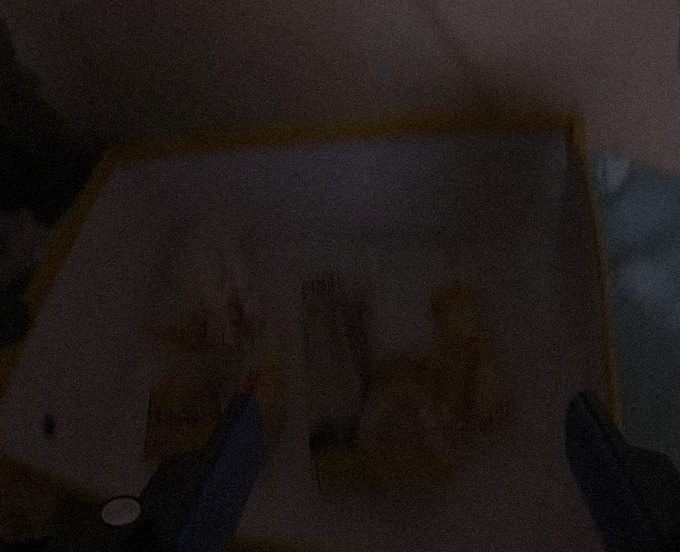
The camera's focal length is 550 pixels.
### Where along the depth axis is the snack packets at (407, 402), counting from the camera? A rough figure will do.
12in

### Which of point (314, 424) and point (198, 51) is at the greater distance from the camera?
point (198, 51)

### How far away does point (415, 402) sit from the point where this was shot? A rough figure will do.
12in

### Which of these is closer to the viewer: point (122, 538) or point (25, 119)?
point (122, 538)

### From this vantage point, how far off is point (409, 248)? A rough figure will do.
15in

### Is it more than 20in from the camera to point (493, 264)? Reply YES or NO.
NO

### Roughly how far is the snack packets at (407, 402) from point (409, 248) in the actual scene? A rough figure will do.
5in

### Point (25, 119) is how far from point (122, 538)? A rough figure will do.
24in

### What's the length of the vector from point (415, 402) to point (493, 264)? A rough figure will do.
5in

